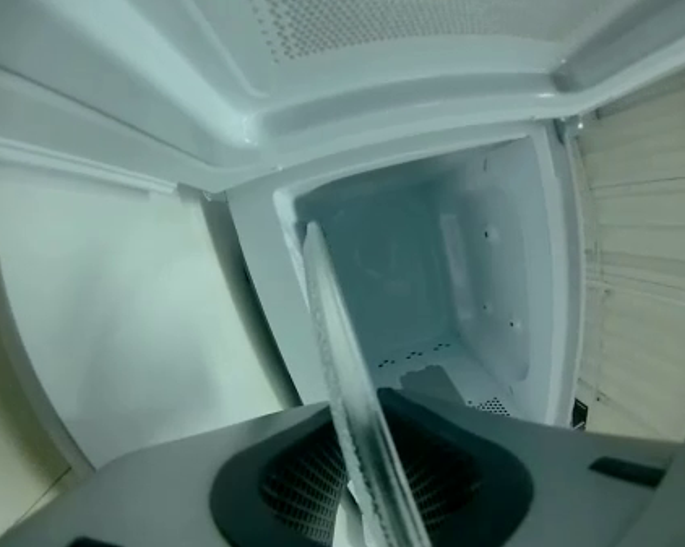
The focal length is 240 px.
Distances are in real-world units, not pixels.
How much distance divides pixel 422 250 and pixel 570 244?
0.896ft

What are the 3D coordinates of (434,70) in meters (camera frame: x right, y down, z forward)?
(0.035, -0.083, 0.079)

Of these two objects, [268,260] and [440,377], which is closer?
[268,260]

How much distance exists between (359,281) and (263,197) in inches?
11.95

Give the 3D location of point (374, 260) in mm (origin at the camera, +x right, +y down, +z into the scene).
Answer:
(54, -23, 419)

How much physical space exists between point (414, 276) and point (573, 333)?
283 mm

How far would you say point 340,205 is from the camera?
1.285ft

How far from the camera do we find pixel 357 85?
0.269 ft

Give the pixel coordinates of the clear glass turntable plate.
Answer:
[353,400]

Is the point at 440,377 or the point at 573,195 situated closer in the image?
the point at 573,195

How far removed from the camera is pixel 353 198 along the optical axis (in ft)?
1.27

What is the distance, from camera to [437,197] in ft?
1.17

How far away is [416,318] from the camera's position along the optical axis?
449mm

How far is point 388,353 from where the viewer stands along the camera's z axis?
0.47 meters

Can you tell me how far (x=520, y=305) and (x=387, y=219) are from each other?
0.25m

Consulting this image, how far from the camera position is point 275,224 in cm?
14.5

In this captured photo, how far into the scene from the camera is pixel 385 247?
16.25 inches

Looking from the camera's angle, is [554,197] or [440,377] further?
[440,377]
